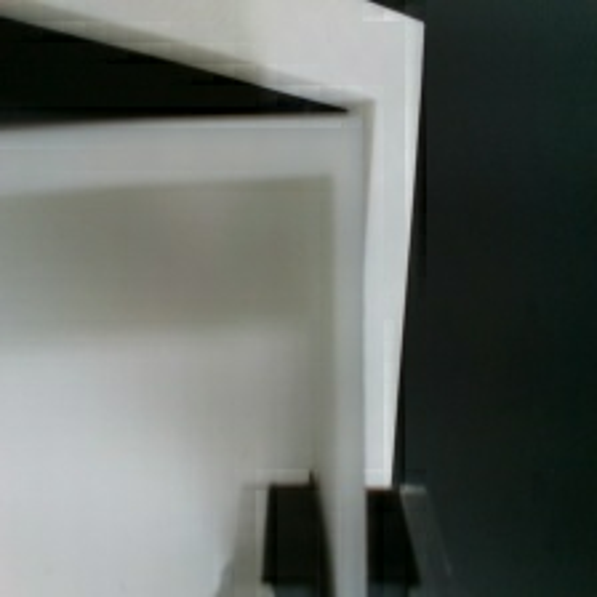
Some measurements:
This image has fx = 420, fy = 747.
Q1. Say the depth of the spot at pixel <102, 91>.
A: 0.166m
B: 0.621m
C: 0.321m
D: 1.199m
A1. A: 0.166m

Q2. Where along the depth axis is the spot at pixel <457, 206>, counting from the camera?
A: 0.109m
B: 0.055m
C: 0.215m
D: 0.426m
A2. C: 0.215m

Q3. Estimate the real-world distance between the spot at pixel <414, 427> and the spot at pixel <102, 91>.
A: 0.169m
B: 0.262m
C: 0.109m
A3. A: 0.169m

Q4. What's the spatial distance between the spot at pixel <523, 387> and the spot at pixel <257, 89>?
A: 0.090m
B: 0.046m
C: 0.024m
D: 0.173m
A4. D: 0.173m

Q5. Give the depth of the spot at pixel <414, 427> relative to the camera.
A: 0.071m
B: 0.219m
C: 0.384m
D: 0.125m
A5. B: 0.219m

Q6. What's the distance between the spot at pixel <425, 438> and the spot at pixel <457, 206>?
A: 0.045m
B: 0.070m
A6. B: 0.070m

Q7. Please verify whether the lens is less than 0.1m from the spot at pixel <195, 38>.
A: Yes
B: No
A7. B: No

Q8. Going by depth from the camera, is the spot at pixel <523, 387> the nearer one relative to the spot at pixel <257, 89>?
A: Yes
B: No
A8. B: No

